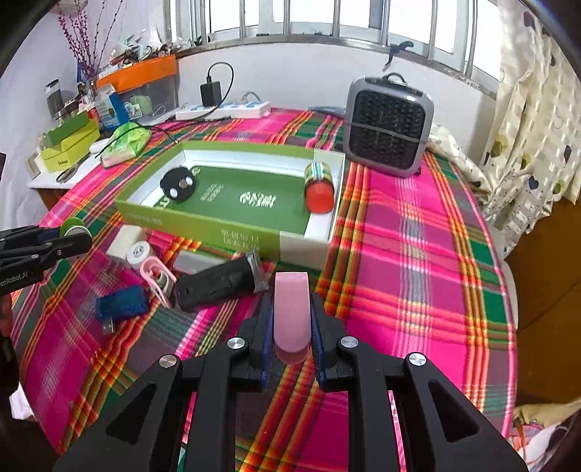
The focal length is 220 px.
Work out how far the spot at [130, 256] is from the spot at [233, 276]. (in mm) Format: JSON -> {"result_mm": 111}
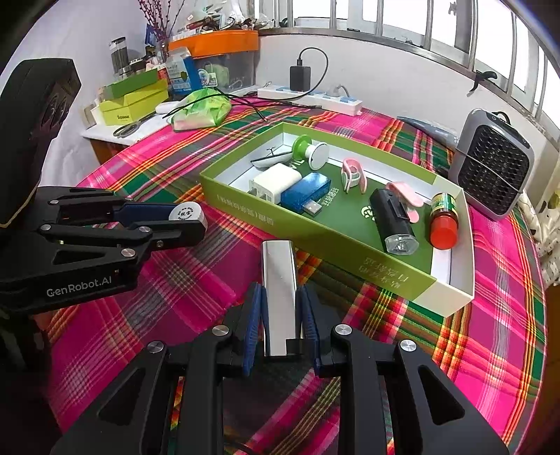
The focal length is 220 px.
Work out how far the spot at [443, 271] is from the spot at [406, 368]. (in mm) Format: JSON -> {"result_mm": 139}
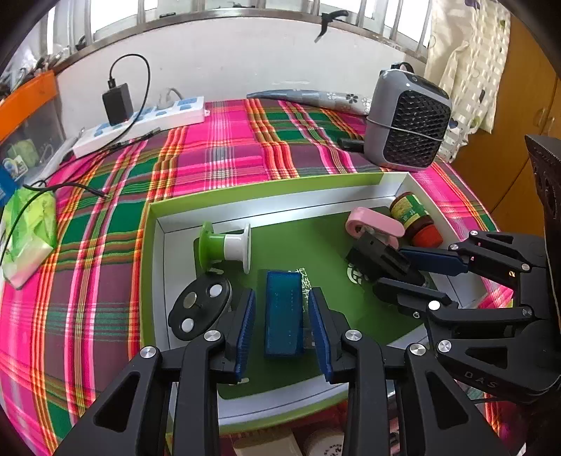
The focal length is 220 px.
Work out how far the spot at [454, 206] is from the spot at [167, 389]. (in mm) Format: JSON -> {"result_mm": 349}
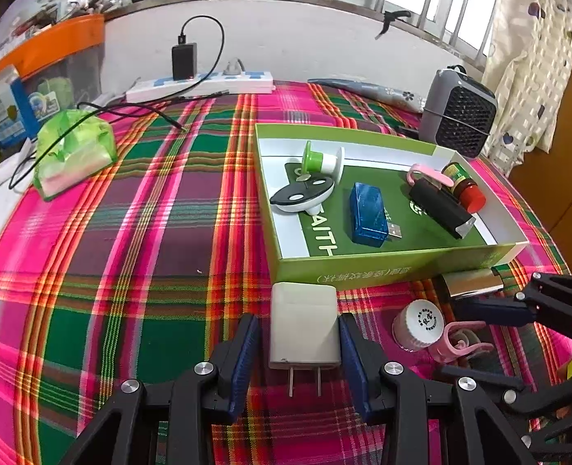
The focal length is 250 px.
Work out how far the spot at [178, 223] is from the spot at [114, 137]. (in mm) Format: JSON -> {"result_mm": 199}
